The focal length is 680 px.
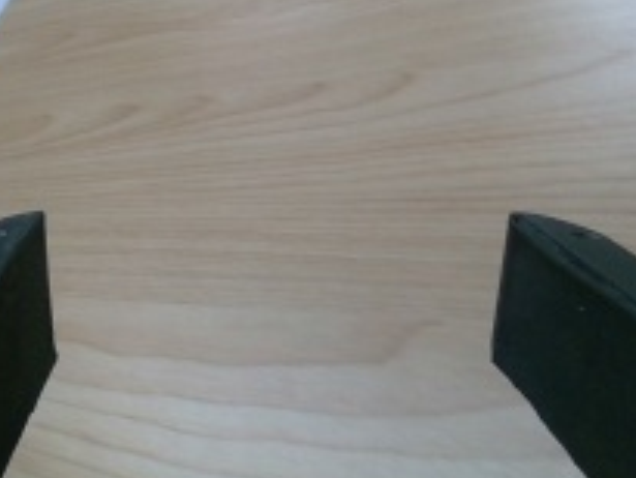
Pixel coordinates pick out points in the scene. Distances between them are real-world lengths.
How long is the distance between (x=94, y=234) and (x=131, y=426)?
0.082 metres

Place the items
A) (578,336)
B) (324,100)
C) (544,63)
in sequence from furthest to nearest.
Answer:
1. (324,100)
2. (544,63)
3. (578,336)

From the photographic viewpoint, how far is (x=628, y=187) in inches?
7.50

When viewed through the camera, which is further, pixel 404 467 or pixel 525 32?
pixel 525 32

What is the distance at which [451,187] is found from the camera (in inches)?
8.17

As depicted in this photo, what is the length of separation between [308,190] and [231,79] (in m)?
0.076

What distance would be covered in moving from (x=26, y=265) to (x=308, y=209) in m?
0.139

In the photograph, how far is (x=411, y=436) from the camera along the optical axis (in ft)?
0.556

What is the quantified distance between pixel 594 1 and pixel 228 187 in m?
0.136

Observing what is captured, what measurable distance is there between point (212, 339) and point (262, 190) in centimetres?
5.6

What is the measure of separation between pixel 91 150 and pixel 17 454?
0.129 metres

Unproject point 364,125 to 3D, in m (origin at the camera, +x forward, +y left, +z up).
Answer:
(0.234, -0.015, 0.039)

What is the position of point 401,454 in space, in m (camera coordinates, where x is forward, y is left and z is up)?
(0.168, -0.019, -0.051)

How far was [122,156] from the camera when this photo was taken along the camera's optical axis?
265 mm

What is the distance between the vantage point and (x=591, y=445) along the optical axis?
87 millimetres

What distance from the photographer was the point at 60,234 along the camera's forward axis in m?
0.251

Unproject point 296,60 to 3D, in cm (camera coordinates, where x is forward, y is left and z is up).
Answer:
(26.6, 0.9, 7.1)

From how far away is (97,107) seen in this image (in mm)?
291

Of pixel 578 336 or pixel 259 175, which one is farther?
pixel 259 175

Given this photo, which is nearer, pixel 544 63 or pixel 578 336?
pixel 578 336

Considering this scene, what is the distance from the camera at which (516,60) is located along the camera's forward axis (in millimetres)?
229

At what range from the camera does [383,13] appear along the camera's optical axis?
265 mm

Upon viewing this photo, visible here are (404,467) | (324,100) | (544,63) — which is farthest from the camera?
(324,100)
